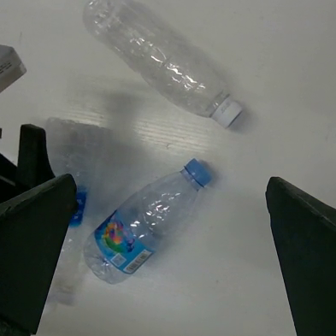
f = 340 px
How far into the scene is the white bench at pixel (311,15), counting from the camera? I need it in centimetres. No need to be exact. 38 centimetres
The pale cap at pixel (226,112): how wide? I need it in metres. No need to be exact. 0.03 metres
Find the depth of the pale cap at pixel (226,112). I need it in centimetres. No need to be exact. 35 centimetres
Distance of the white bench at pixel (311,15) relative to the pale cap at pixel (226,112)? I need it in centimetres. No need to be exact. 16 centimetres
